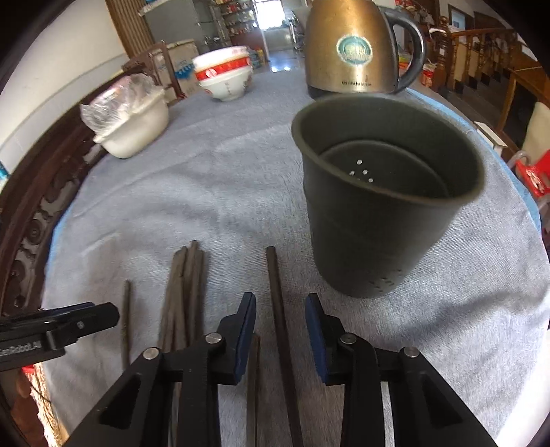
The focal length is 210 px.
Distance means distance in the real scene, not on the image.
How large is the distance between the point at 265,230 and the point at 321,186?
107 millimetres

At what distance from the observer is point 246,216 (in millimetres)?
178

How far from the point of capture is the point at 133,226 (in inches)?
8.05

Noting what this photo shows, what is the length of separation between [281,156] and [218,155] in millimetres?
81

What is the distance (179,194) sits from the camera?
0.697 ft

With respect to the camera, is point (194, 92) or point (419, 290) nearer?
point (419, 290)

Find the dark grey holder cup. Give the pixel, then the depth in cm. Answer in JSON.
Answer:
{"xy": [381, 209], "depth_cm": 5.1}

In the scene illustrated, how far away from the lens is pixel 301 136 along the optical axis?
0.065 meters

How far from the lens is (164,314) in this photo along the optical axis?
0.139 meters

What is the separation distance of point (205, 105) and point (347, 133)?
1.376 feet

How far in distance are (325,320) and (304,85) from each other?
0.433 m

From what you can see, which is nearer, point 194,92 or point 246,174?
point 246,174

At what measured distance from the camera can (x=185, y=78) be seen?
136.7 centimetres

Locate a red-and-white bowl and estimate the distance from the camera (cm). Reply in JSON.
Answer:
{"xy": [225, 77], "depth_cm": 29.4}

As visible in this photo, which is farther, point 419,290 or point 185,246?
point 185,246

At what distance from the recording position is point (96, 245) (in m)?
0.207

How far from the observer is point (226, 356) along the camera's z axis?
0.229ft

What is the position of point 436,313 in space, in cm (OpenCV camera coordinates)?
(10.7, 4.8, 10.8)

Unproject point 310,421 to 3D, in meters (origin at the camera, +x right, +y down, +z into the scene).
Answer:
(0.019, 0.106, 0.092)

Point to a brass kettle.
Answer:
(350, 51)
